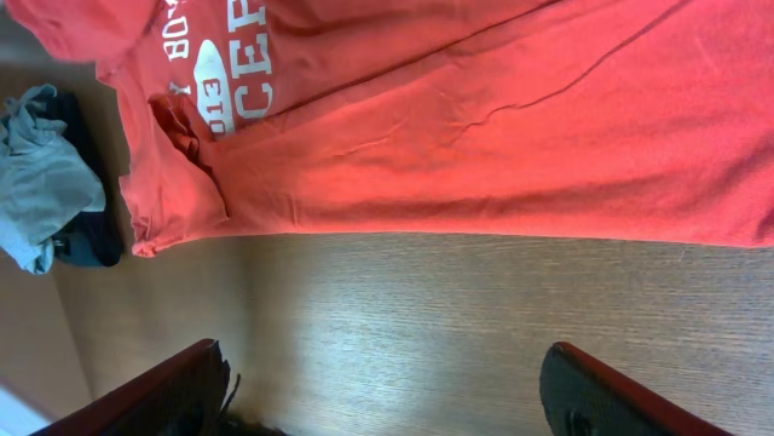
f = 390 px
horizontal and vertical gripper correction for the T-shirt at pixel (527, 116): 83mm right and 29mm up.
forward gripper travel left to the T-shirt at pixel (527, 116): 159mm.
